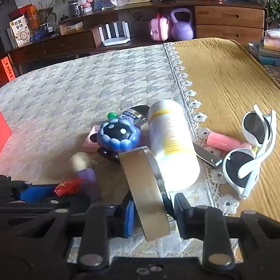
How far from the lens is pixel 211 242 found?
0.207 ft

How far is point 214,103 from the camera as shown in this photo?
0.32 metres

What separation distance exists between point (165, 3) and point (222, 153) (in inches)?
63.65

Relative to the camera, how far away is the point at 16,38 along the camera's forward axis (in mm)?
1901

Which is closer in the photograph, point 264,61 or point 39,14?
point 264,61

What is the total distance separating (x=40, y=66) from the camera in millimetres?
2202

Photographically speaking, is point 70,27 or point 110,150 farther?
point 70,27

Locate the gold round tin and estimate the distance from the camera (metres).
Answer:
(145, 192), 0.122 metres

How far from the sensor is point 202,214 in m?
0.09

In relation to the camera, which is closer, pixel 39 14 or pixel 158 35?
pixel 158 35

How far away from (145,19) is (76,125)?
70.12 inches

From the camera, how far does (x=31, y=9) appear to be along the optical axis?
1.86 metres

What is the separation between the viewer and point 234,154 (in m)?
0.21

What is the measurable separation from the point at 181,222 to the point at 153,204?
0.088 feet

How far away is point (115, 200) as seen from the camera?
8.59 inches

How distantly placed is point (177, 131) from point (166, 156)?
37 mm

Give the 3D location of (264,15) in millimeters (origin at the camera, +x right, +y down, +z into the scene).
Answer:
(837, -875, 1145)

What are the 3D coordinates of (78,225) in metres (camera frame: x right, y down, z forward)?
(-0.026, 0.035, 0.084)

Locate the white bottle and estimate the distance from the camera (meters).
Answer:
(171,142), 0.205 meters
